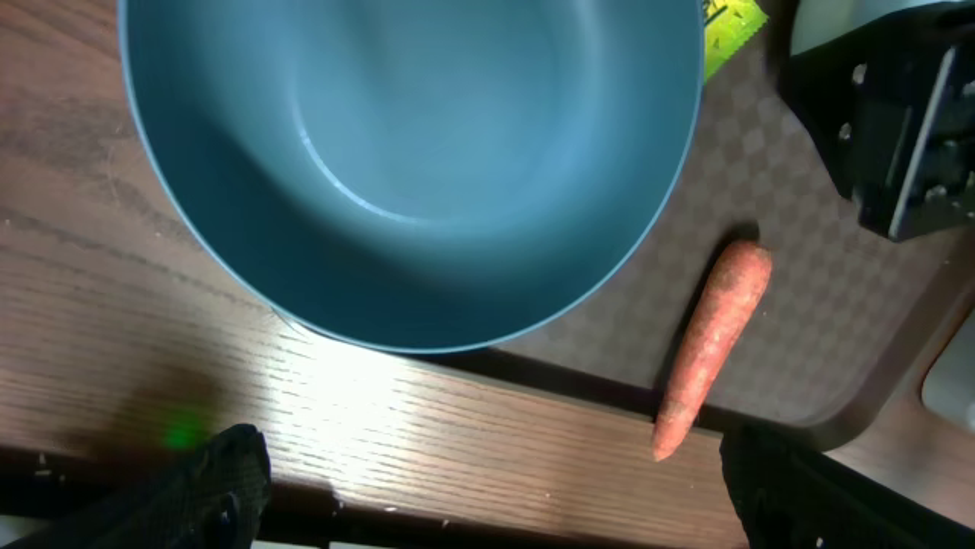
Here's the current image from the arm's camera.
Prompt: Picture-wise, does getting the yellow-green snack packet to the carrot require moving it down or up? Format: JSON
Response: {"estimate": "down"}

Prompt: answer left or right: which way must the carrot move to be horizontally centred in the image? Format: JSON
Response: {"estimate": "left"}

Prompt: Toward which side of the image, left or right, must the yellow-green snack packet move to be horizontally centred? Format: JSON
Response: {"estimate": "left"}

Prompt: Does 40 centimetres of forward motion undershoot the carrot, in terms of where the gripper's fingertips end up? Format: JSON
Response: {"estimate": false}

